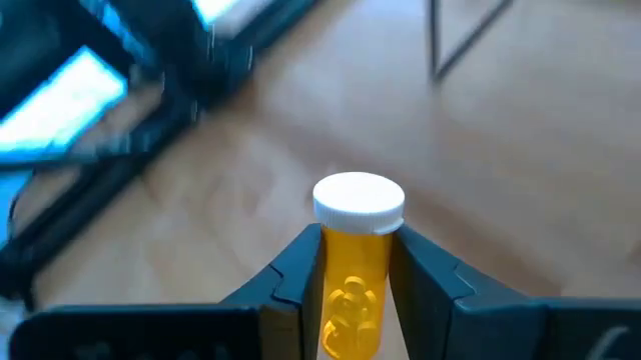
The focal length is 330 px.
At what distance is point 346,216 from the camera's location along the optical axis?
0.285ft

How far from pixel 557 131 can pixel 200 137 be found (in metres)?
0.411

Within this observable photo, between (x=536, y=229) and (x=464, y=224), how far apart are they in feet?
0.183

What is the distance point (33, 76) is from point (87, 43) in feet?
0.419

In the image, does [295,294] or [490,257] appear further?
[490,257]

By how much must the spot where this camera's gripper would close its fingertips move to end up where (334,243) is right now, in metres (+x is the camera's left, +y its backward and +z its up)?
(0.009, 0.018, 0.001)

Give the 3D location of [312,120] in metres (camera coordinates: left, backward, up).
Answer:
(0.017, -0.394, 0.073)

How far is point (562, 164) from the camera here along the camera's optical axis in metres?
0.284

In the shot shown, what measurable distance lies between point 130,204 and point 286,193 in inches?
8.87

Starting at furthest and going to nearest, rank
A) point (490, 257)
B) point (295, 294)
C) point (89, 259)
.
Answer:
point (89, 259)
point (490, 257)
point (295, 294)

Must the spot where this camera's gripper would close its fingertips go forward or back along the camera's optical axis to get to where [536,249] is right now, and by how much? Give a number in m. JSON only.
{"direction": "forward", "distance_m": 0.151}

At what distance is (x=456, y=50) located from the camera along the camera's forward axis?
37.6cm

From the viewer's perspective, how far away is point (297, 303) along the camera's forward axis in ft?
0.191

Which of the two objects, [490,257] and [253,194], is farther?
[253,194]

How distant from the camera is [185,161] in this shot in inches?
16.86

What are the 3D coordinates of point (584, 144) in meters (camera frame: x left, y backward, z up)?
(-0.229, -0.286, 0.032)

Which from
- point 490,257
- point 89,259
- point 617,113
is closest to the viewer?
point 490,257

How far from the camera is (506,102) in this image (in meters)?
0.327

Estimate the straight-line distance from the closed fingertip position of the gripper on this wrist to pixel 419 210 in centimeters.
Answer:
21.0

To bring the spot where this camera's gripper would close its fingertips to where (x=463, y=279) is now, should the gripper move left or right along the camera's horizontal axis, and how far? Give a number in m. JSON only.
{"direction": "right", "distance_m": 0.018}

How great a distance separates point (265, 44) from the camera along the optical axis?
18.76 inches

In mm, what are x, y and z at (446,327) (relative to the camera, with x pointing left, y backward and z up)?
(-23, -63, -29)

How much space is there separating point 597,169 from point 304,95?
0.312 m

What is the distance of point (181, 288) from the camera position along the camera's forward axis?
1.126 feet

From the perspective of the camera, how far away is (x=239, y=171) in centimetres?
39.2

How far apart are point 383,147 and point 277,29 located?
10.55 inches

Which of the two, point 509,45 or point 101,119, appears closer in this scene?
point 509,45
